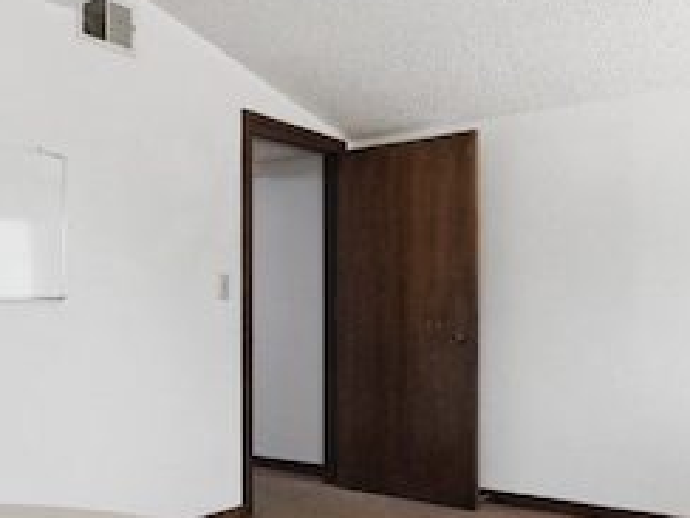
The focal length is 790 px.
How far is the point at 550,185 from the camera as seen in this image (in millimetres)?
4878

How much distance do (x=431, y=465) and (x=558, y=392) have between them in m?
0.84

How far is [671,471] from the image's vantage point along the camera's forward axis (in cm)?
445

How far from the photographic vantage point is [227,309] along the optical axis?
166 inches

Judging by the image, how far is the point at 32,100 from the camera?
3167 mm

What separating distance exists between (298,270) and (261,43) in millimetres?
2000

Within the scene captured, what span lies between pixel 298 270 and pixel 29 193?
9.30 feet

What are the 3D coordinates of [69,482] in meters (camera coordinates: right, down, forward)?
(-1.19, 0.96, 3.20)

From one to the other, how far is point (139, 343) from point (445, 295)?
2.00m

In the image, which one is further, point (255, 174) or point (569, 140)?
point (255, 174)

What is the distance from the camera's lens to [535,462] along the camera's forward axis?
4.85 m

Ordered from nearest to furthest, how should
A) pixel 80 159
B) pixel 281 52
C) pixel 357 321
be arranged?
pixel 80 159 → pixel 281 52 → pixel 357 321

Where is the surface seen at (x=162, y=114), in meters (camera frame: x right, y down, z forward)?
(-0.91, -0.70, 3.84)

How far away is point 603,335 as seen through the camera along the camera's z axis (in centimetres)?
467

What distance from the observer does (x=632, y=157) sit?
4642mm

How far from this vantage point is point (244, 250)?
4344 millimetres

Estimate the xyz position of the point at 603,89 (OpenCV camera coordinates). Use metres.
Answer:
(1.31, -0.88, 4.60)

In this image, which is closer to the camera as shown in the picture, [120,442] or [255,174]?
[120,442]

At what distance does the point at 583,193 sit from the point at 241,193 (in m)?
1.91

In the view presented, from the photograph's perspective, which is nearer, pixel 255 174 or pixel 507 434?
pixel 507 434

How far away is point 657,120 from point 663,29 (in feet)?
2.29

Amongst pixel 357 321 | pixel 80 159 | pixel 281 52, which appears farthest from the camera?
pixel 357 321

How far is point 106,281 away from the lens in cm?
347
